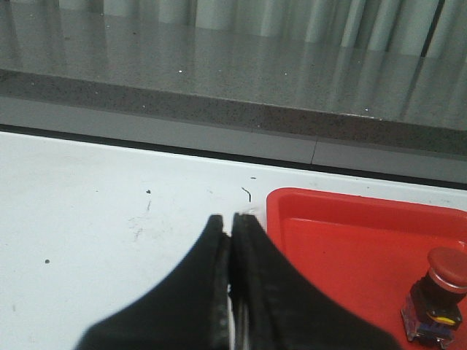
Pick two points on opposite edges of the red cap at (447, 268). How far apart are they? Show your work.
Physical size: about 3.2 cm
Edge pixels: (447, 248), (447, 289)
Size in the image = 289 - 248 = 41 px
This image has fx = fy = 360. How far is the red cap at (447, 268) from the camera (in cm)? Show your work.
Distance from the camera = focal length * physical size / size in the image = 360 * 3.2 / 41 = 28.1 cm
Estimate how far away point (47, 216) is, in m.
0.39
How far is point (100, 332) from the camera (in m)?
0.06
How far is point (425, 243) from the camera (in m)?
0.41
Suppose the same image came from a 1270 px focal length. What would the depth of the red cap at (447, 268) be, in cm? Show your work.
Distance from the camera = focal length * physical size / size in the image = 1270 * 3.2 / 41 = 99.1 cm
